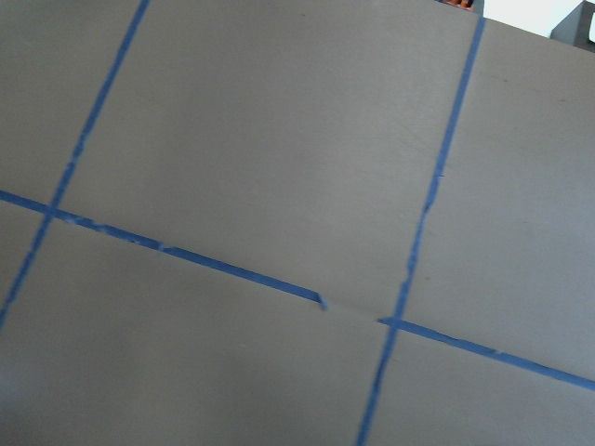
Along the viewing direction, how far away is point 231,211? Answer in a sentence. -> Relative to the camera, point 231,211 sits at a depth of 18.8 in.
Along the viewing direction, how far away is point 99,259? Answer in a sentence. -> Relative to the camera, point 99,259 sits at a depth of 18.1 in.
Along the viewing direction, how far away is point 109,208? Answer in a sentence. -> Relative to the camera, point 109,208 sits at a depth of 18.5 in.
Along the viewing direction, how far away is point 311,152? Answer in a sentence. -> Relative to the camera, point 311,152 sits at a depth of 19.6 in.
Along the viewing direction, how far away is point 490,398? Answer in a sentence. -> Relative to the camera, point 490,398 sits at a depth of 18.1 in.
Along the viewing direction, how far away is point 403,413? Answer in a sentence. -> Relative to the camera, point 403,413 sits at a depth of 17.7 in.
